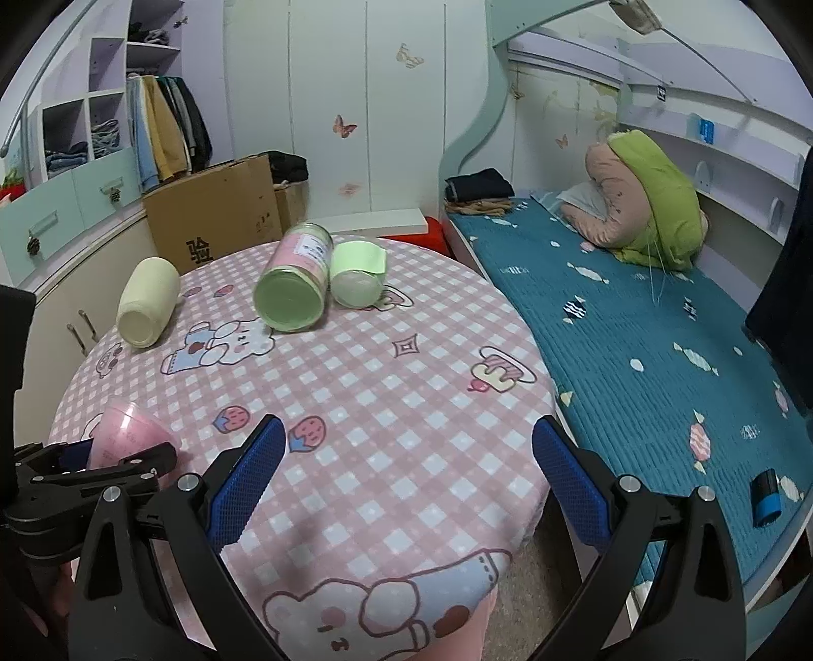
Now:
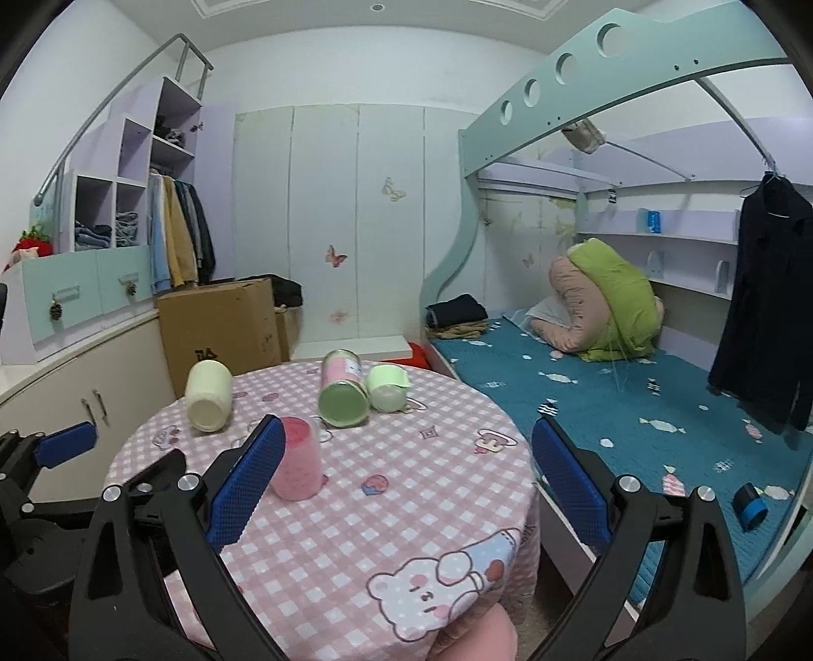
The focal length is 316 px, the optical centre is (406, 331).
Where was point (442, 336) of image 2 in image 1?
[462, 211]
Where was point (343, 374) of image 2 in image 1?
[290, 257]
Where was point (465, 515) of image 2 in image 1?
[429, 512]
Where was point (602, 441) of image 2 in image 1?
[633, 362]
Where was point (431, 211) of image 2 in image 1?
[453, 79]
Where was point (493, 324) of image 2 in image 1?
[520, 203]
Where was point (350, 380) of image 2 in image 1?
[297, 265]
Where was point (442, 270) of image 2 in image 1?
[465, 141]
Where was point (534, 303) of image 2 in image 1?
[567, 186]
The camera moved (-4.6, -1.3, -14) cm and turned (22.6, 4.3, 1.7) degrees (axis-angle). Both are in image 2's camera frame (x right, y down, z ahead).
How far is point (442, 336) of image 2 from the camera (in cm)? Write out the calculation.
Match in image 1: (462, 211)
Lens distortion: small
With the camera's turn undone = (462, 211) rotated by (-22.6, -4.3, -1.7) degrees = (433, 340)
Parallax in x = 433 − 442 = -9 px, too small to triangulate
Estimated depth ≈ 165.3 cm
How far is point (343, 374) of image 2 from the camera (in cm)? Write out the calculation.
Match in image 1: (290, 257)
Lens distortion: too large to triangulate
Estimated depth ≈ 40.8 cm
